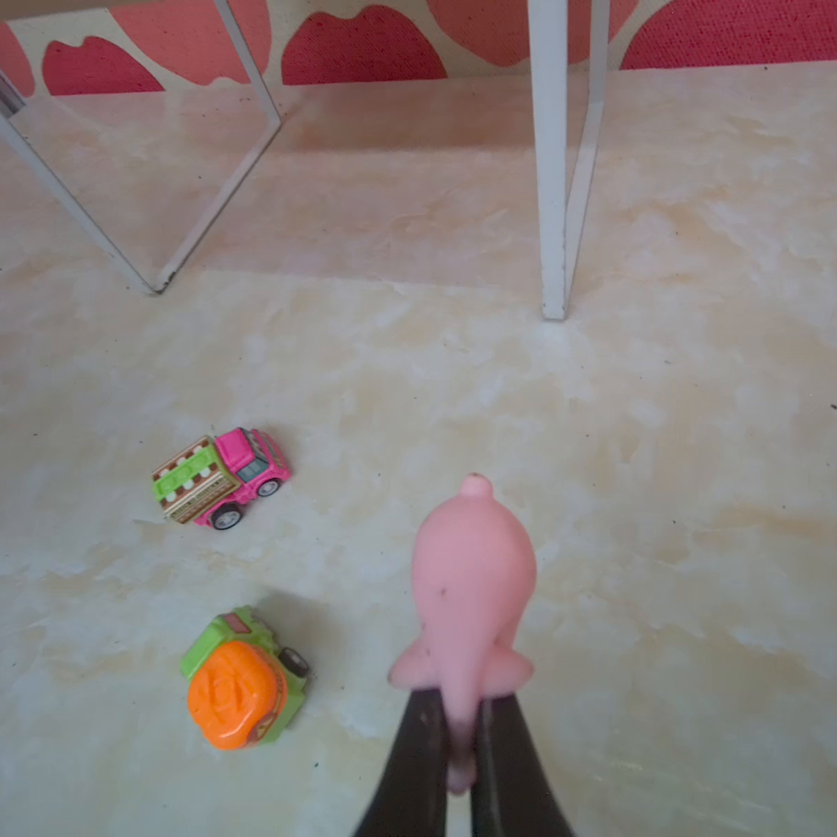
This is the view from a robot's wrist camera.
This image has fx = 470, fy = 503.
- If I'm looking through this camera, how far away is the pink pig in cm? Tell me briefly.
- Maybe 8.7 cm.
- Estimate the distance from the camera to the pink truck near [231, 469]. Report lengths in cm. Tell me briefly.
- Roughly 21.3 cm.
- Ignore everything else; how wide is the pink truck near [231, 469] in cm? Tell me briefly.
- Roughly 3.8 cm.
